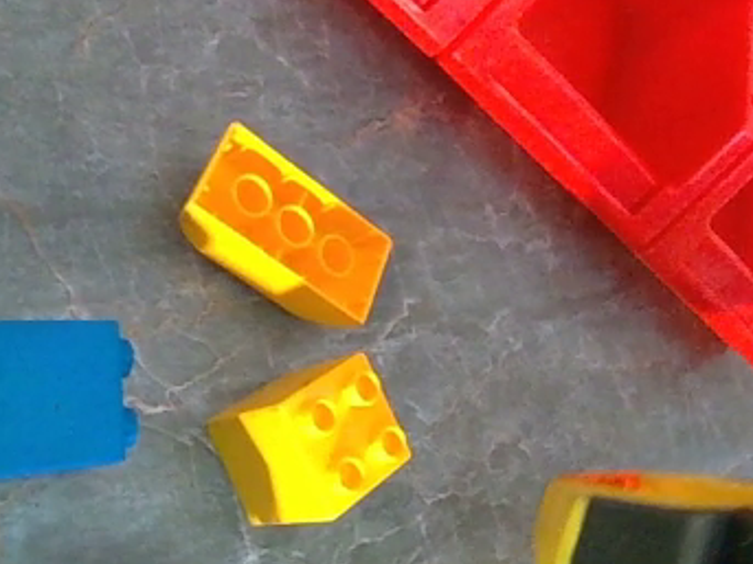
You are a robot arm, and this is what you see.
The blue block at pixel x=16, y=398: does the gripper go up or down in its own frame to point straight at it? Move down.
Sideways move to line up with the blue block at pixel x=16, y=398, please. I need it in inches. Estimate: 3.2 in left.
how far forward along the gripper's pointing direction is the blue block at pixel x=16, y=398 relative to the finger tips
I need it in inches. Looks like 2.8 in.
